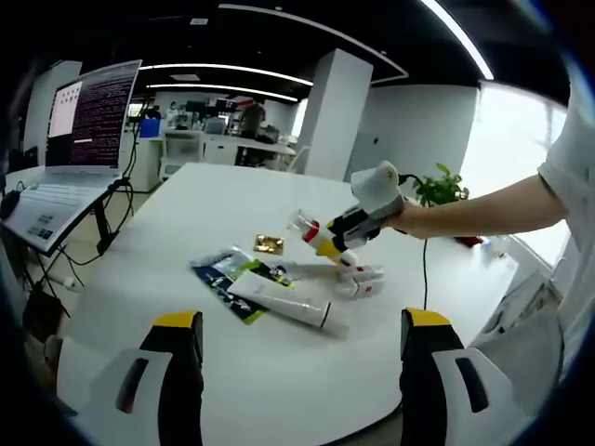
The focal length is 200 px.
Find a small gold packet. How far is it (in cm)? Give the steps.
Location: (270, 244)
Endpoints: (255, 242), (282, 247)
Size in the image = √((282 - 255)² + (247 - 242)²) = 27 px
Real size ≈ 6.4 cm
Depth = focal length × real size / size in the image = 200 × 6.4 / 27 = 47.4 cm
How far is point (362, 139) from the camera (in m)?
3.616
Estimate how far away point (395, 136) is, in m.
2.882
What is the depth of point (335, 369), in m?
0.207
